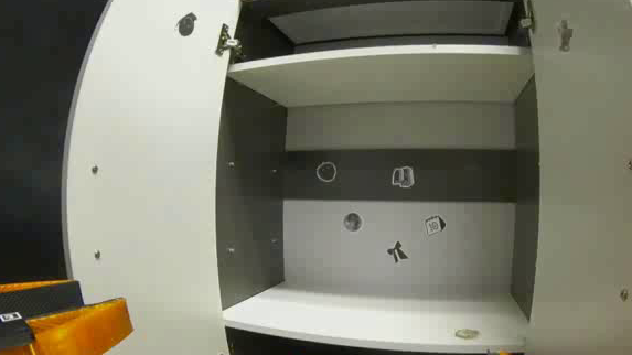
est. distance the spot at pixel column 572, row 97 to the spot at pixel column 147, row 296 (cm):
52.6
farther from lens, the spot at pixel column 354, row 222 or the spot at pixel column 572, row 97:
spot at pixel column 354, row 222
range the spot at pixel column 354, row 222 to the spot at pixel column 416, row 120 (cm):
27.7
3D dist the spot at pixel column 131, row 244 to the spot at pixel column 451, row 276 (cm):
58.8
